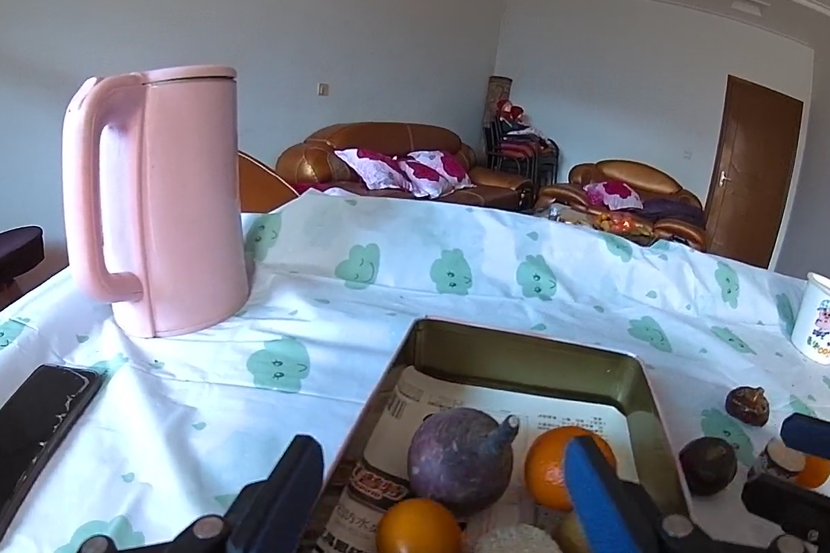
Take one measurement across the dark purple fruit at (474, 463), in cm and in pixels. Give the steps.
Actual span ≈ 4.6 cm
Edge pixels: (408, 451), (511, 470)
Span in pixels = √((511 - 408)² + (470 - 451)²) = 105 px
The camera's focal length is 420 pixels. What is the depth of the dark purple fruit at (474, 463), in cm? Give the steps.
Distance = focal length × actual span / span in pixels = 420 × 4.6 / 105 = 18.4 cm
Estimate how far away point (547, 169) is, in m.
4.066
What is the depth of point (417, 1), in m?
2.809
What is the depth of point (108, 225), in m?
0.244
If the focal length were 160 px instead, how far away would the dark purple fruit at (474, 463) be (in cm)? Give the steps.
Distance = focal length × actual span / span in pixels = 160 × 4.6 / 105 = 7.0 cm
